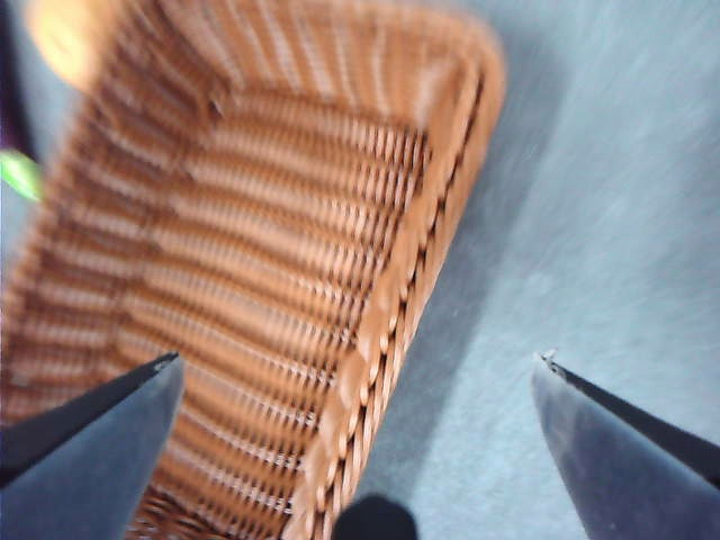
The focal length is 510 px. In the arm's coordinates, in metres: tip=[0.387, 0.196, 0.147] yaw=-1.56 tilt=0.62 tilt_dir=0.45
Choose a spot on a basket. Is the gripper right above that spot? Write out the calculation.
Basket: at (261, 180)
Where the gripper would land: (437, 365)
Offset right in the image ≈ -0.094 m
Offset up in the image ≈ 0.098 m
Image right, in the arm's axes = (cos(yaw), sin(yaw)) = (cos(-1.56), sin(-1.56)) = (0.011, -1.000)
Image up, in the arm's axes = (-sin(yaw), cos(yaw)) = (1.000, 0.011)
Move = offset right · image right + offset up · image up = -0.094 · (0.011, -1.000) + 0.098 · (1.000, 0.011) = (0.097, 0.095) m
New position = tip + move = (0.387, 0.196) + (0.097, 0.095) = (0.484, 0.291) m
Length of the move = √(0.097² + 0.095²) = 0.136 m
Lined up (within 0.02 m)? 0.136 ≥ 0.02, so no
